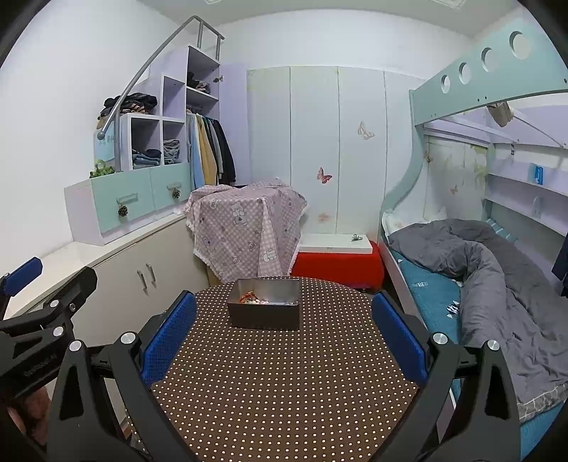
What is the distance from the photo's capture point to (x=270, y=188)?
1452 millimetres

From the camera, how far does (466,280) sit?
2.657 feet

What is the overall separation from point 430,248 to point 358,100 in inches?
48.90

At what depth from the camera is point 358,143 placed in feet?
5.199

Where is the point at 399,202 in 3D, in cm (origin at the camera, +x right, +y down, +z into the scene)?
(96.9, -24.6, 163.8)

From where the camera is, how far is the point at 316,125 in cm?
160.4

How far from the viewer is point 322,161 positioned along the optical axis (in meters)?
1.693

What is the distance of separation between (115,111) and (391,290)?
7.116 feet

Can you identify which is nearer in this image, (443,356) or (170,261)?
(443,356)

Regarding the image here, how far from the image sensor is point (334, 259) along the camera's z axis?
1559 mm

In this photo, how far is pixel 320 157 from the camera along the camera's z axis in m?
1.684

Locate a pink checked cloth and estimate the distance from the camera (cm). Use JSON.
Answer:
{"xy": [249, 227], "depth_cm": 117.3}

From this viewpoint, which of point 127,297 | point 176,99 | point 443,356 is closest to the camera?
point 443,356

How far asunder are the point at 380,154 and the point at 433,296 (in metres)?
1.185

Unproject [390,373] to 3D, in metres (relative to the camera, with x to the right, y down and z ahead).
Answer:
(0.181, 0.238, 0.280)

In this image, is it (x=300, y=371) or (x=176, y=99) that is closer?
(x=300, y=371)

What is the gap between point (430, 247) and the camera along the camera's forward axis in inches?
45.73

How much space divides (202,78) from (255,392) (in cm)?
213.2
